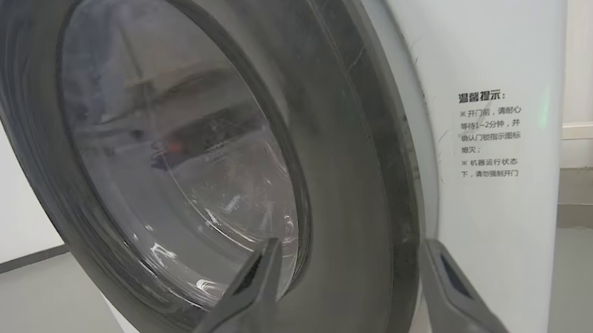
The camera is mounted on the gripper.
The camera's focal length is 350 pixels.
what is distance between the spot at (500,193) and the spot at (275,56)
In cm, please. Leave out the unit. 13.6
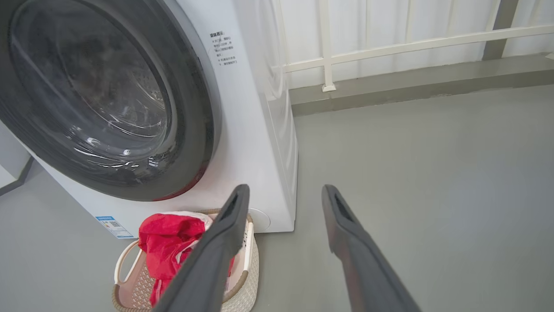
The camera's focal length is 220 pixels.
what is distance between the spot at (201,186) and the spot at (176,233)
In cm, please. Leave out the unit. 12.6
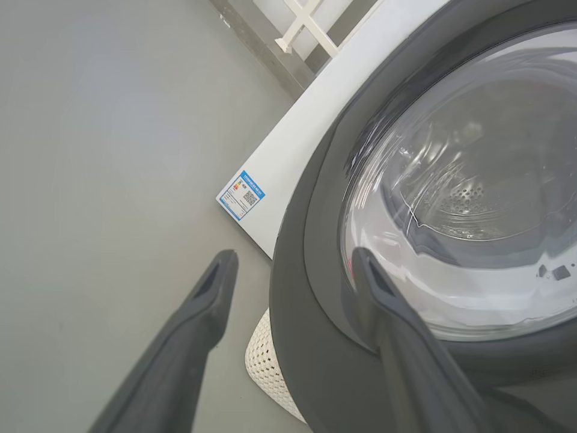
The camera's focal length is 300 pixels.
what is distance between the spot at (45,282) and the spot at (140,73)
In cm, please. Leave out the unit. 58.3
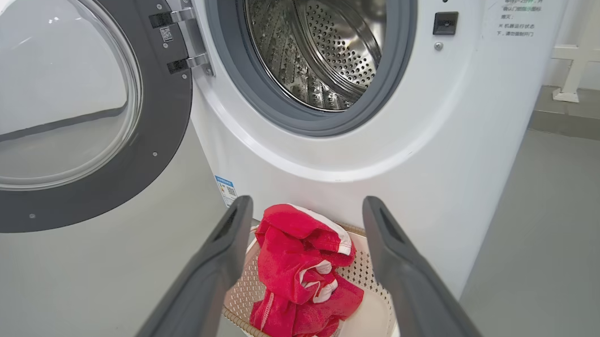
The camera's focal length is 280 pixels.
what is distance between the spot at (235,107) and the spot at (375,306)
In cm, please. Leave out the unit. 44.3
